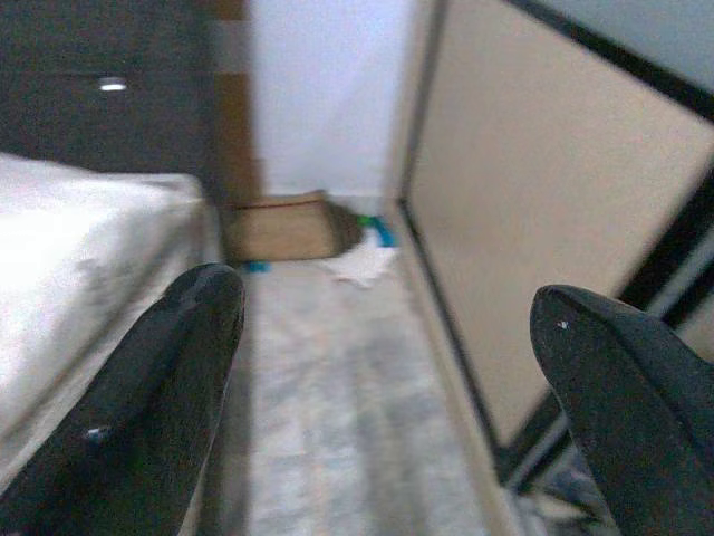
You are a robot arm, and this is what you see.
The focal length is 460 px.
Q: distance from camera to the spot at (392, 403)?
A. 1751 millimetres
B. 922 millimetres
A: B
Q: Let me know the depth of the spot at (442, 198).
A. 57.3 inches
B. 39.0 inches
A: B
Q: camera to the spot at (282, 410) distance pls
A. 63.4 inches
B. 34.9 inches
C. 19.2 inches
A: B
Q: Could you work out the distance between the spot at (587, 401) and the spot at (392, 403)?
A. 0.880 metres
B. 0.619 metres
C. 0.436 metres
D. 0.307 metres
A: A
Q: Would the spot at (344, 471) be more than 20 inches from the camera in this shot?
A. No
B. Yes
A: B
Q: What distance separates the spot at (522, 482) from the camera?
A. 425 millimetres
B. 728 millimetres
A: B
